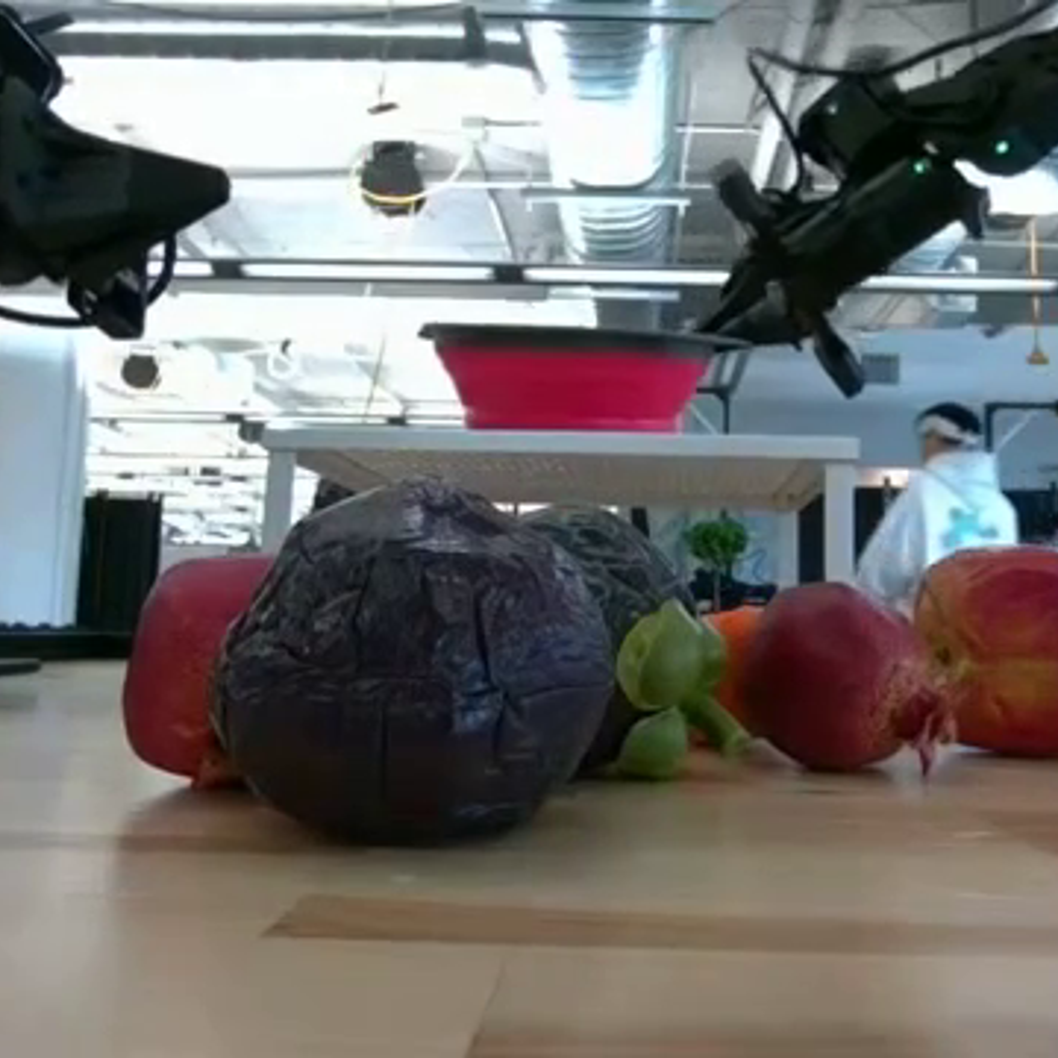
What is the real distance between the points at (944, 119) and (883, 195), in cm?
5.7
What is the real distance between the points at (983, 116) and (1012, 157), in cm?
4.0
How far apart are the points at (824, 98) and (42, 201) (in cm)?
50.9
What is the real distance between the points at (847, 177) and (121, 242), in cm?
48.1
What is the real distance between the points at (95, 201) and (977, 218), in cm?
50.6
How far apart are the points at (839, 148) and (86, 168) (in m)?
0.48
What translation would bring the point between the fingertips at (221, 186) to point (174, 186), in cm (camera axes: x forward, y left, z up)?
-0.9, 1.5, -0.3
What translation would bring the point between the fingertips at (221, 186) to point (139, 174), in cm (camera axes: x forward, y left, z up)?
-1.3, 2.8, 0.0
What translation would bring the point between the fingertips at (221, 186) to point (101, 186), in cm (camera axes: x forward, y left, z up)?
-1.6, 4.1, -0.6
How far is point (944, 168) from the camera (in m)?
0.62
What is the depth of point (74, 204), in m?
0.37
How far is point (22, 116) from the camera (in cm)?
36.6
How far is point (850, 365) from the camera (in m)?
0.68
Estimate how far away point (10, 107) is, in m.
0.36
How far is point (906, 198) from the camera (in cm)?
62.8
